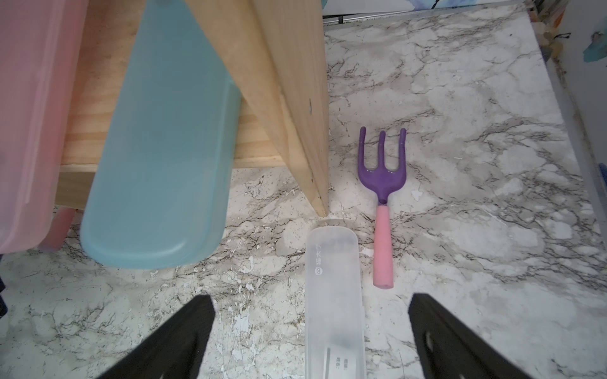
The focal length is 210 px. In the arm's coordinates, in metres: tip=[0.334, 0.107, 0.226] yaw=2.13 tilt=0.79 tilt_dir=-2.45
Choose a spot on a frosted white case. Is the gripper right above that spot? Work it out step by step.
Frosted white case: pixel (333, 294)
Where the gripper would land: (328, 279)
Offset right in the image ≈ 0.006 m
Offset up in the image ≈ -0.018 m
Image right, in the arm's axes = (cos(yaw), sin(yaw)) = (cos(2.13), sin(2.13)) = (-0.531, 0.848)
Image up, in the arm's axes = (-sin(yaw), cos(yaw)) = (-0.848, -0.531)
Move = offset right × image right + offset up × image up = 0.006 × (-0.531, 0.848) + (-0.018) × (-0.848, -0.531) = (0.012, 0.015) m
New position = tip + move = (0.334, 0.107) + (0.012, 0.015) = (0.346, 0.122) m
Length of the move = √(0.012² + 0.015²) = 0.019 m
Lined up (within 0.02 m)? 0.019 < 0.02, so yes
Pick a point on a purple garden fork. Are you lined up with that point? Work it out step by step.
Purple garden fork: pixel (382, 170)
Where the gripper would land: (328, 279)
Offset right in the image ≈ 0.084 m
Offset up in the image ≈ 0.146 m
Image right, in the arm's axes = (cos(yaw), sin(yaw)) = (cos(2.13), sin(2.13)) = (-0.531, 0.848)
Image up, in the arm's axes = (-sin(yaw), cos(yaw)) = (-0.848, -0.531)
Move = offset right × image right + offset up × image up = 0.084 × (-0.531, 0.848) + 0.146 × (-0.848, -0.531) = (-0.168, -0.006) m
New position = tip + move = (0.334, 0.107) + (-0.168, -0.006) = (0.166, 0.101) m
Length of the move = √((-0.168)² + (-0.006)²) = 0.168 m
Lined up (within 0.02 m)? 0.168 ≥ 0.02, so no
